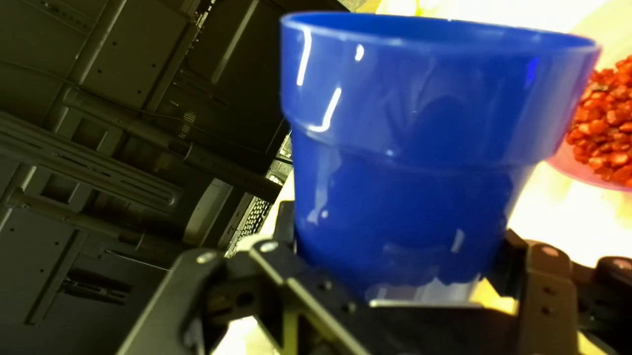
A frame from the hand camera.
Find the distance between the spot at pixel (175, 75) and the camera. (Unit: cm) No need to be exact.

98

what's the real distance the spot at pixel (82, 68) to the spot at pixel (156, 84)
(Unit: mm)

166

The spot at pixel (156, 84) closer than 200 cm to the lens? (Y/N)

Y

